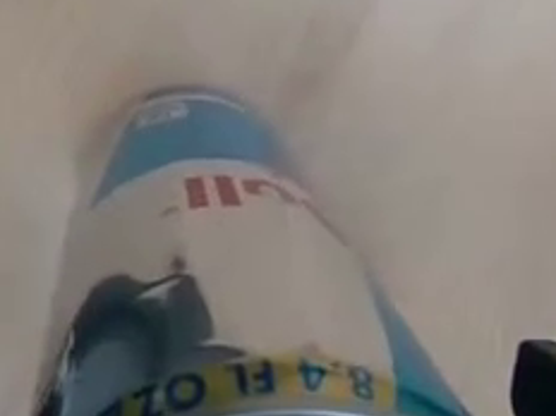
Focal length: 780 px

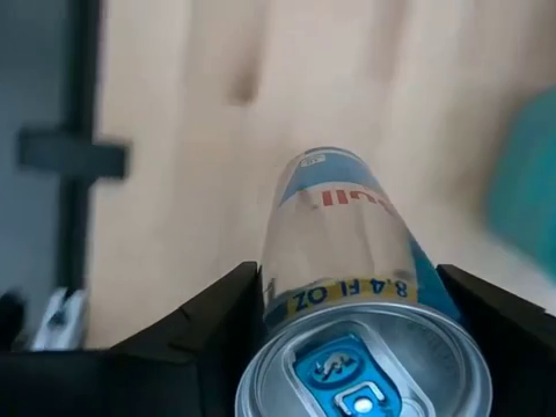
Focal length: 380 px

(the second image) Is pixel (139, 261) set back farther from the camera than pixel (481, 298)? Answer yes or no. yes
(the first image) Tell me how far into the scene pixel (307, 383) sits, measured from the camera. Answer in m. 0.069
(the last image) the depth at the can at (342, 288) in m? 0.071
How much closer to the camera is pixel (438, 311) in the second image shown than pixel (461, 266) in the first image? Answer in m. 0.148
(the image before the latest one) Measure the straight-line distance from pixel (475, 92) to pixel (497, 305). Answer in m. 0.060
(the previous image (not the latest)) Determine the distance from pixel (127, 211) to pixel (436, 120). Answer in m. 0.108
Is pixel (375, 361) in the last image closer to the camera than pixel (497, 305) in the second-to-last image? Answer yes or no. yes
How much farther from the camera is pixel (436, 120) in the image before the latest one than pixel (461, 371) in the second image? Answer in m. 0.131
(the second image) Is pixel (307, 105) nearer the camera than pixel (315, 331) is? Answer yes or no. no
